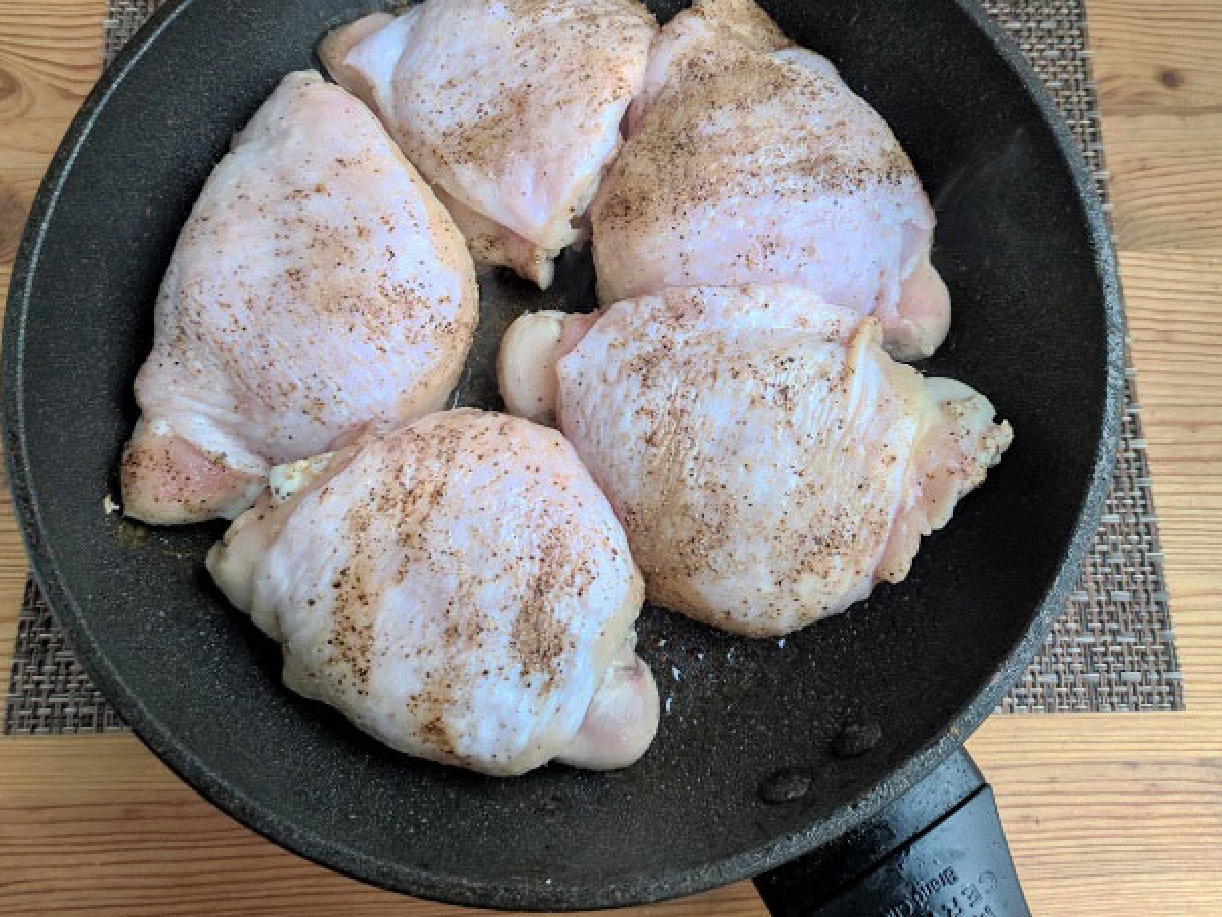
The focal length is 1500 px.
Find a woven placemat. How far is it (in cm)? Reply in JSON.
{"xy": [1123, 549], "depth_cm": 50.4}
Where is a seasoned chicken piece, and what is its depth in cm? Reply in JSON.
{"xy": [755, 444], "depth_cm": 44.1}
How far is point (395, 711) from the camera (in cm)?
42.8
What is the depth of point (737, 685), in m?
0.479
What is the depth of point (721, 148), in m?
0.473
